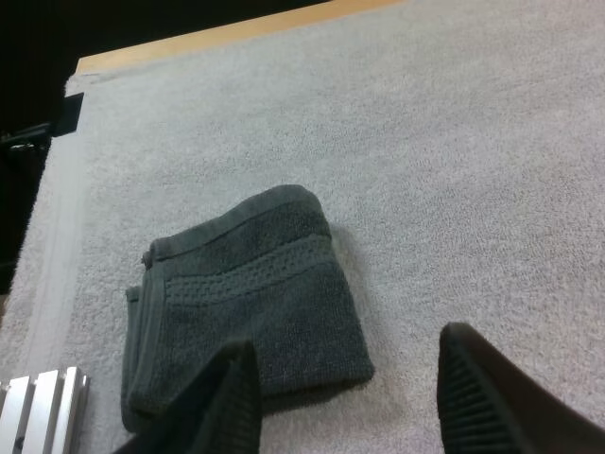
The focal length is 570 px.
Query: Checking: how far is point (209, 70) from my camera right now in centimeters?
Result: 63.6
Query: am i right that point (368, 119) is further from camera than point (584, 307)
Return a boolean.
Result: True
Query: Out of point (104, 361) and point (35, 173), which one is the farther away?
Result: point (35, 173)
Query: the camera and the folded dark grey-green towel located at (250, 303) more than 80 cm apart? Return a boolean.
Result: False
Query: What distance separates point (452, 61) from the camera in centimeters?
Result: 55.3
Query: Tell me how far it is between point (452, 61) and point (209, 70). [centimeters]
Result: 26.1
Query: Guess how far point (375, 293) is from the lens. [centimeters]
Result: 37.3
